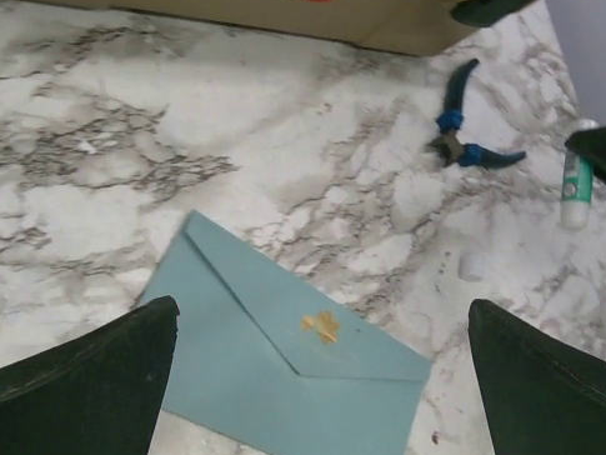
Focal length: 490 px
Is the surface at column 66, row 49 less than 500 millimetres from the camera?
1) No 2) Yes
2) Yes
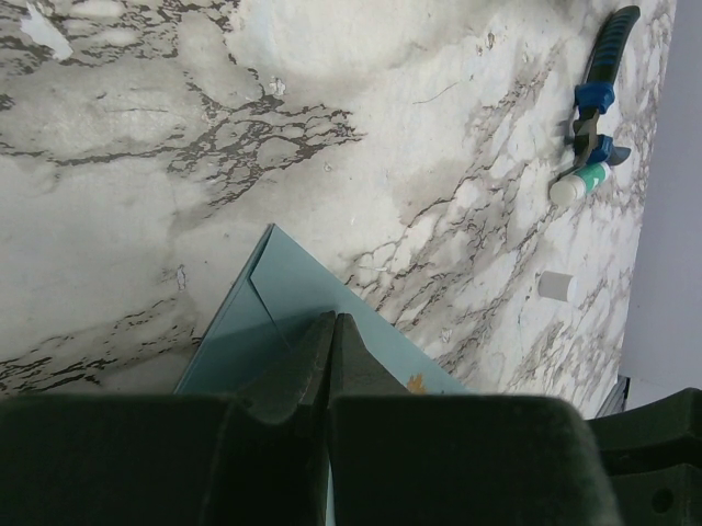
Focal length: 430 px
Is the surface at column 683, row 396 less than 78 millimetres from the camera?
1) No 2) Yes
1) No
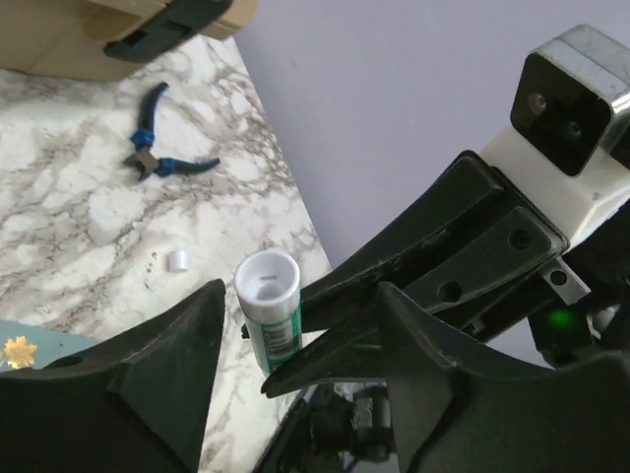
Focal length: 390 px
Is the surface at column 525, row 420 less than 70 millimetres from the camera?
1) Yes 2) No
1) Yes
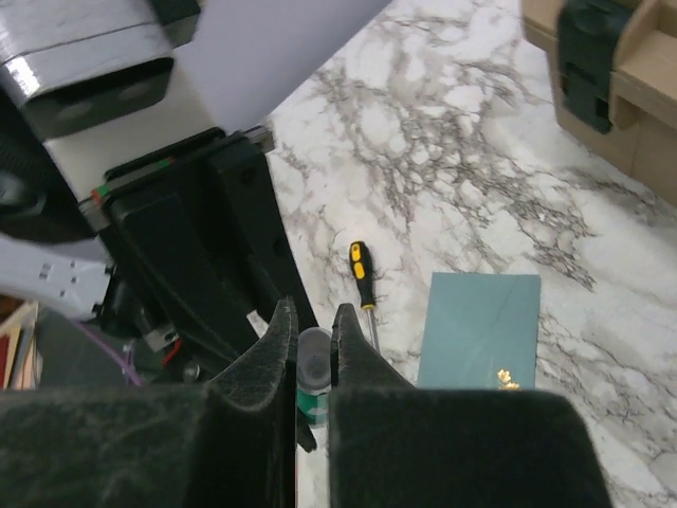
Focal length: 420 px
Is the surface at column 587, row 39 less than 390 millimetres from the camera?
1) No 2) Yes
2) Yes
